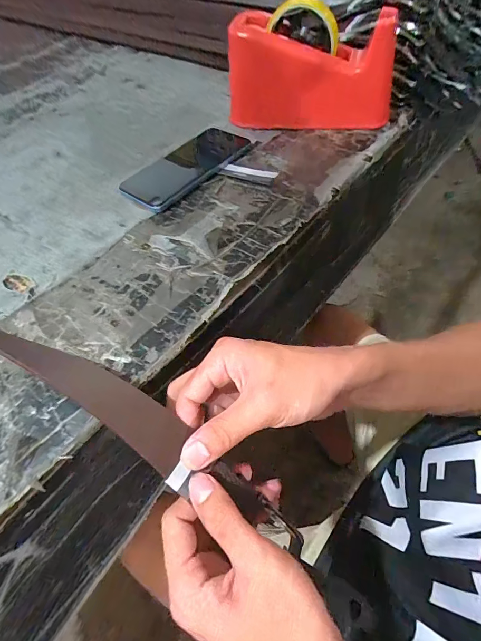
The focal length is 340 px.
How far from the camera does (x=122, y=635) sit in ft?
2.470

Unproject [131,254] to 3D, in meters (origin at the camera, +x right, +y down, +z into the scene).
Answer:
(-0.107, -0.064, 0.338)

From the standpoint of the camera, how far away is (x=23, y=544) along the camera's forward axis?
9.72 inches

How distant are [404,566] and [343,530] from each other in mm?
126

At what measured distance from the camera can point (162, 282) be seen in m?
0.318

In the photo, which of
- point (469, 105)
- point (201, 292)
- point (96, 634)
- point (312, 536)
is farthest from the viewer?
point (96, 634)

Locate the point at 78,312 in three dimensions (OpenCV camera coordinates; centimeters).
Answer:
(-14.3, -0.7, 30.5)

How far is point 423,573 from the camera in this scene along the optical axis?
24.9 centimetres

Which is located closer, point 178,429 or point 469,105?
point 178,429

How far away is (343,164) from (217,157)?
0.151 metres

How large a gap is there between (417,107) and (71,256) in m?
0.456

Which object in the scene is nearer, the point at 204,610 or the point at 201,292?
the point at 204,610

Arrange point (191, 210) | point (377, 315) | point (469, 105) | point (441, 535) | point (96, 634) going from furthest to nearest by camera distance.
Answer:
point (377, 315), point (96, 634), point (469, 105), point (191, 210), point (441, 535)

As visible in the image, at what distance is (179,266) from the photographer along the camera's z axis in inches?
12.71

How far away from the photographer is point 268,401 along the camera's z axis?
0.724 feet

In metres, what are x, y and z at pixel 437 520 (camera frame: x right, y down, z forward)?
(0.138, 0.140, 0.240)

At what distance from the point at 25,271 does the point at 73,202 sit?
10.9 centimetres

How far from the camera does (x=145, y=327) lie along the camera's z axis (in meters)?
0.290

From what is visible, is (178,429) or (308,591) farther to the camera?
(178,429)

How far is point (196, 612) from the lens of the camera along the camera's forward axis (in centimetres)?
18.6

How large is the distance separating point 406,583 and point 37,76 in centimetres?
85.7

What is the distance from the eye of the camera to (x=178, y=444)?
0.235 meters

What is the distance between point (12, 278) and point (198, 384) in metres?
0.229
